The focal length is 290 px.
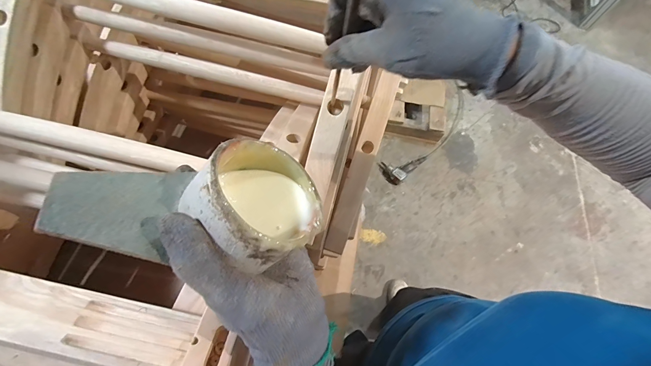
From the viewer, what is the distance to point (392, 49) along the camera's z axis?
199 mm

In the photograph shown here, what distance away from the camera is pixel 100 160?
33.2cm

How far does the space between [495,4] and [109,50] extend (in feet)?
8.395

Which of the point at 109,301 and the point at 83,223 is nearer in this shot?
the point at 83,223

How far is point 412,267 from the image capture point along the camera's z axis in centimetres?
131.0

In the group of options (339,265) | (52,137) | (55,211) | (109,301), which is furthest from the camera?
(339,265)

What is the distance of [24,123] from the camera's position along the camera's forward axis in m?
0.313

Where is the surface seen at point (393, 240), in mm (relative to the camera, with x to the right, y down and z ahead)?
(315, 269, 1362)

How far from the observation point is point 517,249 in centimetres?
136.7

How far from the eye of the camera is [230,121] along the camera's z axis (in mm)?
607

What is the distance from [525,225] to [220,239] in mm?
1673

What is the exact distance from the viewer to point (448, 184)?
1.529 meters

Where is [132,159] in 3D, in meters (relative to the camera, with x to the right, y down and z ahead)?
(-0.208, -0.025, 0.316)

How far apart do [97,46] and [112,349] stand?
0.450 m

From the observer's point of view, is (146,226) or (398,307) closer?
(146,226)

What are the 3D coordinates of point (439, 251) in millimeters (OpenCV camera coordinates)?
(520, 312, 1335)

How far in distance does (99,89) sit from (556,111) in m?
0.602

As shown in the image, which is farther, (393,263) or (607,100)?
(393,263)

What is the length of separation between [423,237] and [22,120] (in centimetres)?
134.8

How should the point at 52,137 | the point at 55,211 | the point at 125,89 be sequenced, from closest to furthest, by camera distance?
the point at 55,211
the point at 52,137
the point at 125,89

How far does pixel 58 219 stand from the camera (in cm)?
14.3

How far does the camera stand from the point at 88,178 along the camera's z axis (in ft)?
0.535

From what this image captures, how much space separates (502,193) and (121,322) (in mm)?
1672
